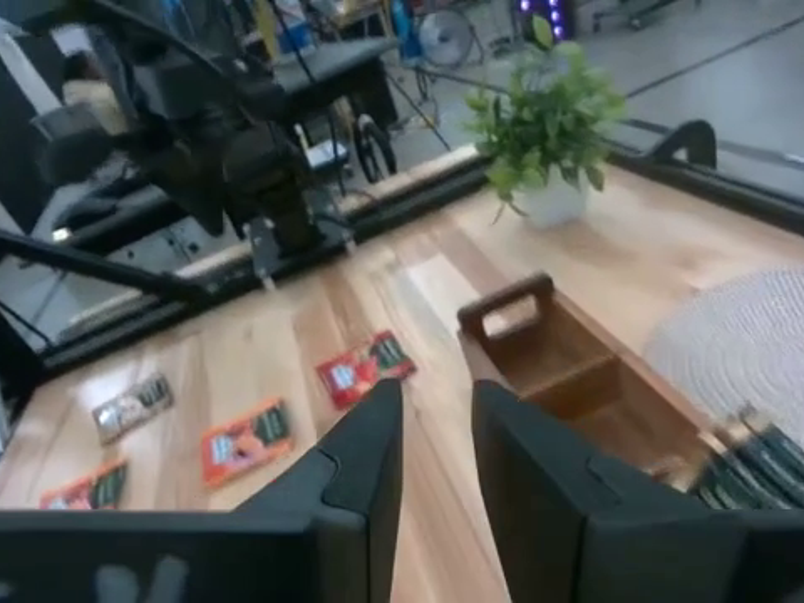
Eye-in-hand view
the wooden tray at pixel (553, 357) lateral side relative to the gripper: right
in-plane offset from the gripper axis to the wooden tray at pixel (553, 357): 11 centimeters right and 11 centimeters down
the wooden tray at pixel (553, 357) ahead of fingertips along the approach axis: 25 centimeters
